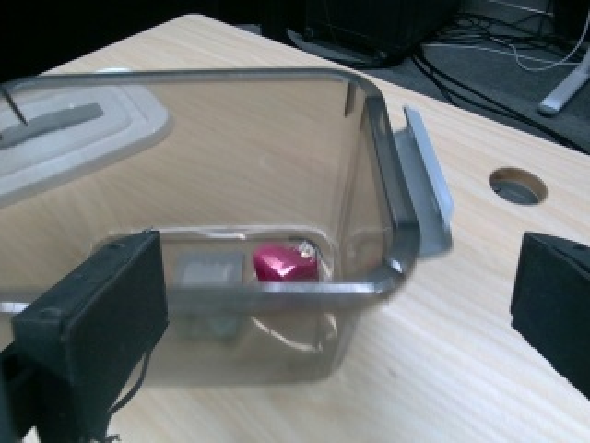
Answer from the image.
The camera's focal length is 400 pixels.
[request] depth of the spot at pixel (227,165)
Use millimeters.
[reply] 289 mm.
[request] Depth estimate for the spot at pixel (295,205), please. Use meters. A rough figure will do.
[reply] 0.31 m.
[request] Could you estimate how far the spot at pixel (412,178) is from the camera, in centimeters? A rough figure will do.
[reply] 19 cm.
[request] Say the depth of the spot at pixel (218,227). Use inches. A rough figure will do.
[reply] 13 in.
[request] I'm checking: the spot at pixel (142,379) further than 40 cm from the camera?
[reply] Nope.
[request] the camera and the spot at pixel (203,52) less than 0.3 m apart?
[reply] Nope.
